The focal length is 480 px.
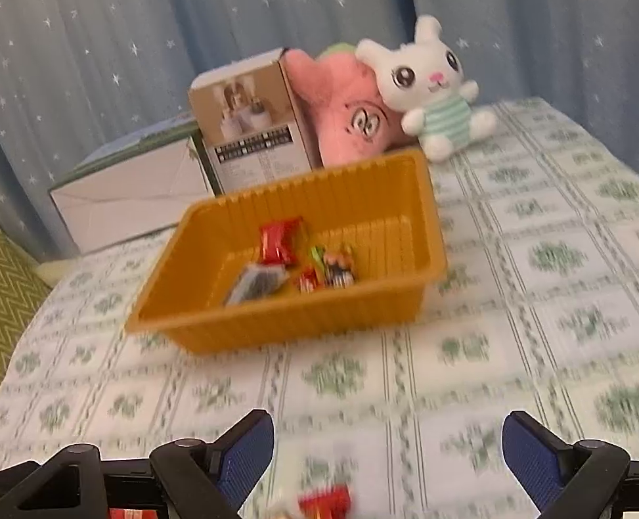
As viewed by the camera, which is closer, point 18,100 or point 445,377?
point 445,377

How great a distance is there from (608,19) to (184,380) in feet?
2.728

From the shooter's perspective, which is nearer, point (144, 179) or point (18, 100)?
point (144, 179)

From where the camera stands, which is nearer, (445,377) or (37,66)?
(445,377)

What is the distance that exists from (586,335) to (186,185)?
0.542 m

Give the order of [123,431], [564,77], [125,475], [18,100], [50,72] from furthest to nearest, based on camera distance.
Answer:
[18,100] → [50,72] → [564,77] → [123,431] → [125,475]

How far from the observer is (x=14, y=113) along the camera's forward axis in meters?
1.149

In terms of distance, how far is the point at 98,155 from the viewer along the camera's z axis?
2.469 ft

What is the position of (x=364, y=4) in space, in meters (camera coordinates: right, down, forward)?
(0.059, -0.414, 0.717)

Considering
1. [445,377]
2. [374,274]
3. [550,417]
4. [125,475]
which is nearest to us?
[125,475]

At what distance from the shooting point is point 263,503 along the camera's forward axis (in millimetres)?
286

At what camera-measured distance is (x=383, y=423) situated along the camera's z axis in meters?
0.312

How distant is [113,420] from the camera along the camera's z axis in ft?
1.306

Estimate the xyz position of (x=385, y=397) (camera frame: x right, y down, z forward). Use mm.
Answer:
(45, 95, 330)

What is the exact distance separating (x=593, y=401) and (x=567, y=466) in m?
0.225

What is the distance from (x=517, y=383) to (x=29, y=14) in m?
1.292

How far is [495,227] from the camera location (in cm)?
45.1

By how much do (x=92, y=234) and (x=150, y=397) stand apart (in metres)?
0.403

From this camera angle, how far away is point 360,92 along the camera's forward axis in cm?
62.3

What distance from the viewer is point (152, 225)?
70.4 centimetres

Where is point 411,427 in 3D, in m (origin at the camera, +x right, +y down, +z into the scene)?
(0.058, 0.108, 0.301)

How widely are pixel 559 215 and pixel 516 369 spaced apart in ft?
0.653

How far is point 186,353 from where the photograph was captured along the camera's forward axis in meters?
0.444
